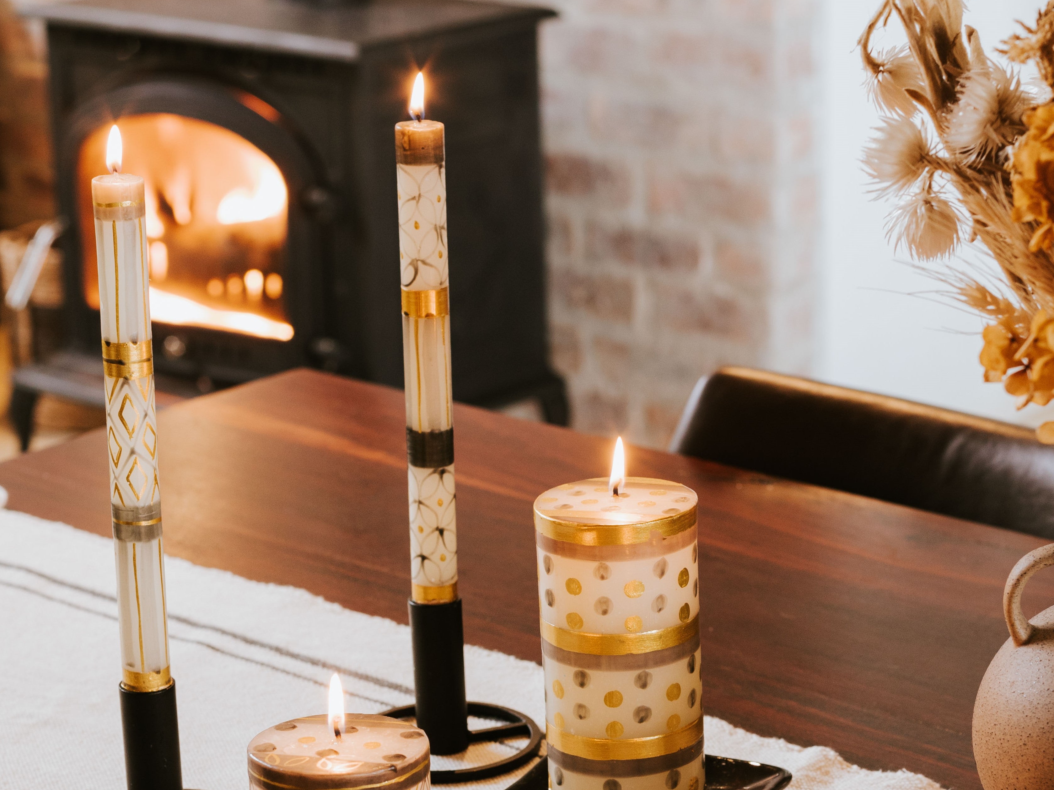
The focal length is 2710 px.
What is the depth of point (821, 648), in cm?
140.2
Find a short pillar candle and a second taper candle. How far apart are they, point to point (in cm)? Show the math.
Short pillar candle: at (621, 654), depth ≈ 116.5 cm
Second taper candle: at (429, 426), depth ≈ 125.2 cm
Offset across the image ≈ 13.4 cm
Depth offset = 125.2 − 116.5 = 8.7 cm
Straight-line distance = √(offset across the image² + depth offset²) = √(13.4² + 8.7²) = 16.0 cm
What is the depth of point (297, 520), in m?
1.606
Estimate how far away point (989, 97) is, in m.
1.014
